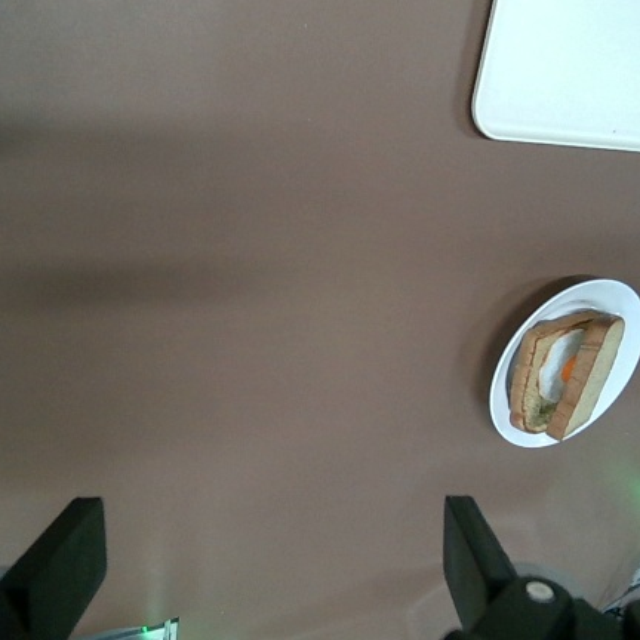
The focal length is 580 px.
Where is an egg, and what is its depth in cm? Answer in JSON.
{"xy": [560, 359], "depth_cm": 63.4}
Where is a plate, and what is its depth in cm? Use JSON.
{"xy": [606, 295], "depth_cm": 63.8}
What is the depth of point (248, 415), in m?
0.549
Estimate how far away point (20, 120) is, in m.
0.380
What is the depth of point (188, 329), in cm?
48.9
